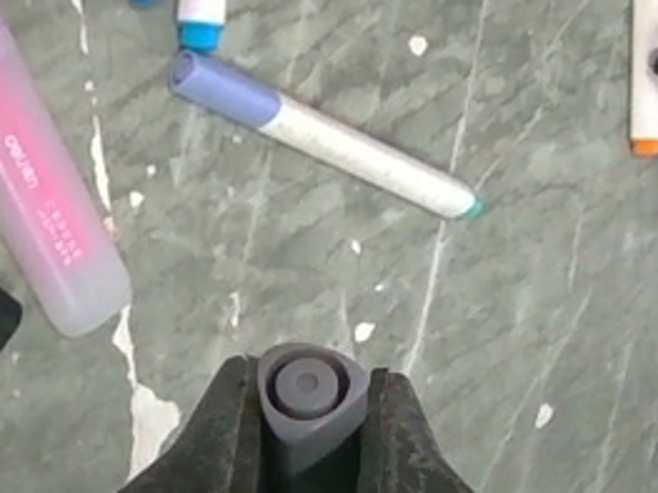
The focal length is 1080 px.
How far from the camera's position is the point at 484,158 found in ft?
1.249

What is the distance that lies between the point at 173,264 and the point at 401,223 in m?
0.087

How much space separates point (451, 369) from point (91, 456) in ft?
0.459

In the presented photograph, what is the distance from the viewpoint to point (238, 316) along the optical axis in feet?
1.061

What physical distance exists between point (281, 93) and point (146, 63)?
4.1cm

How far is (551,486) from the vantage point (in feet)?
1.423

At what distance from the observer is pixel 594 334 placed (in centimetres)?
43.8

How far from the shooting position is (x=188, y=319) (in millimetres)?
313

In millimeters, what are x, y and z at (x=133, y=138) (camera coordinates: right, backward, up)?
(-52, -293, 29)

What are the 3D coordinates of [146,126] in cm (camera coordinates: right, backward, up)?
(-4.9, -29.5, 3.2)

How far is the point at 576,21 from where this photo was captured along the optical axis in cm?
40.1

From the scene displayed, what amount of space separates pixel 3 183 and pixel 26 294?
0.035 m

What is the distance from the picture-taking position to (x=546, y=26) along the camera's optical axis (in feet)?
1.280

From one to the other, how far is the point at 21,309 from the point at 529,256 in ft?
0.664

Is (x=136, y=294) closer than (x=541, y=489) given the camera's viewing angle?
Yes

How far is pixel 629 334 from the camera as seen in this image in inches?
17.85

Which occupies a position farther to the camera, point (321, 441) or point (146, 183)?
point (146, 183)

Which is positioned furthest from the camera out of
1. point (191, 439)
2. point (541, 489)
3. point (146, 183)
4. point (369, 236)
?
point (541, 489)

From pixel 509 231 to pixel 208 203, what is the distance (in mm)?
130

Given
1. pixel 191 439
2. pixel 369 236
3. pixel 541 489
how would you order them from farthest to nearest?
pixel 541 489, pixel 369 236, pixel 191 439

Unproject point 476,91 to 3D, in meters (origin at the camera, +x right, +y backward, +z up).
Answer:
(0.051, -0.373, 0.053)

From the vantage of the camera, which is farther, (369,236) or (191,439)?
(369,236)

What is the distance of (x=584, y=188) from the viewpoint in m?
0.419
